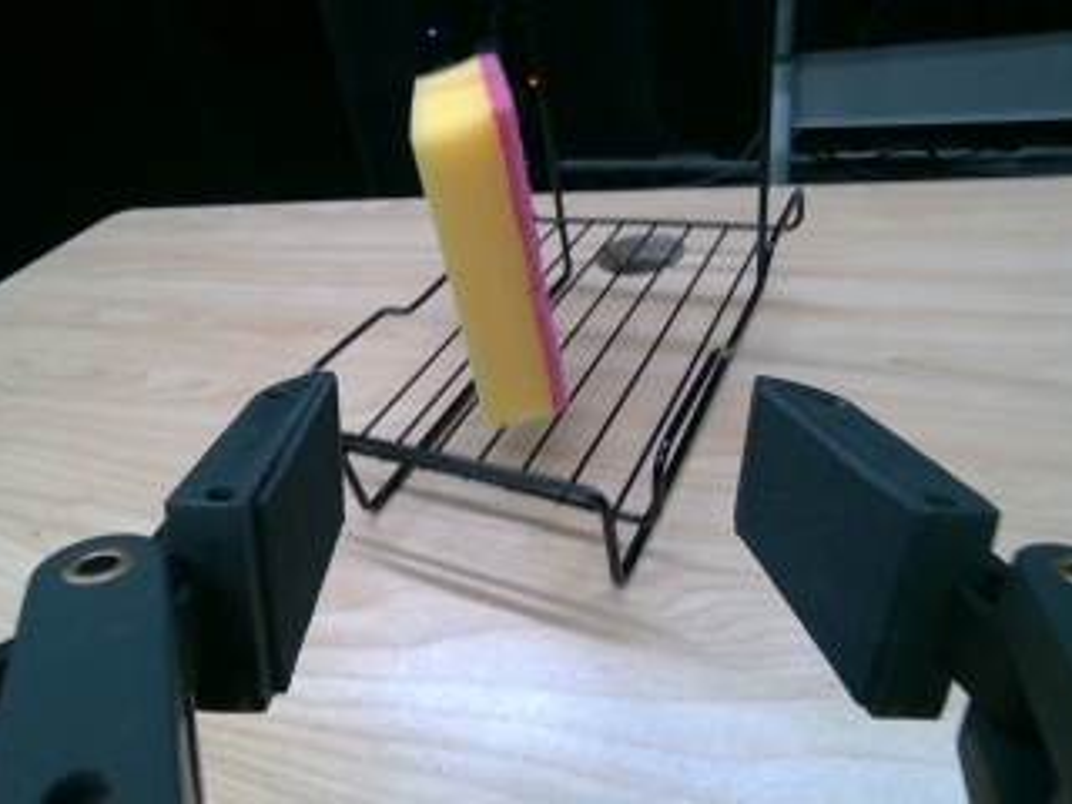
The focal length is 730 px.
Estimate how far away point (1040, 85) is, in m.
1.311
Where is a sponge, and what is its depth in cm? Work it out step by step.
Position in the image: (463, 139)
Endpoints: (442, 249), (534, 232)
Size in the image = √((534 - 442)² + (249 - 232)²) = 94 px
Physical size ≈ 2.8 cm
Depth = focal length × physical size / size in the image = 730 × 2.8 / 94 = 21.7 cm
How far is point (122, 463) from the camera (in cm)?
36.5
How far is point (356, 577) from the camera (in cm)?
26.9
